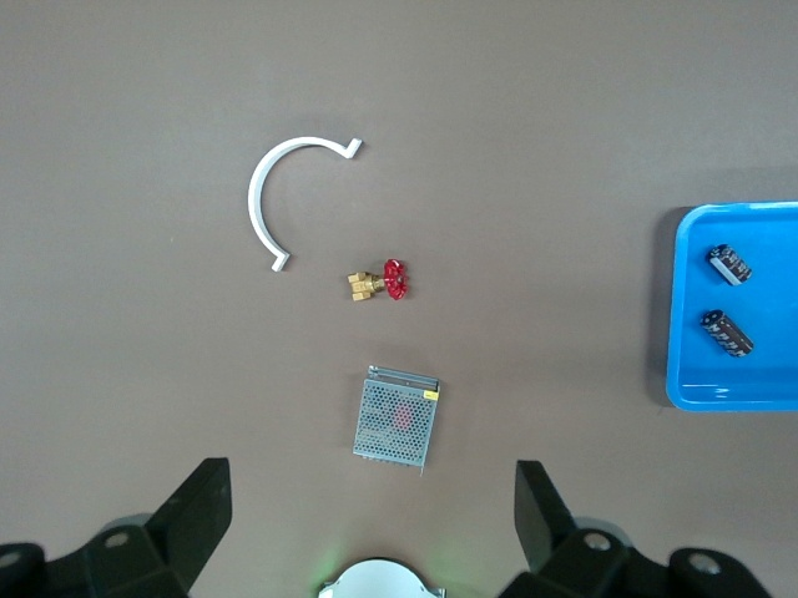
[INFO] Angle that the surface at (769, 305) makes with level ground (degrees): 1°
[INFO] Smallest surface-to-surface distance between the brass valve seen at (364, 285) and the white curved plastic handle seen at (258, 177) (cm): 7.9 cm
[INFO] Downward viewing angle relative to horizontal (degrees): 79°
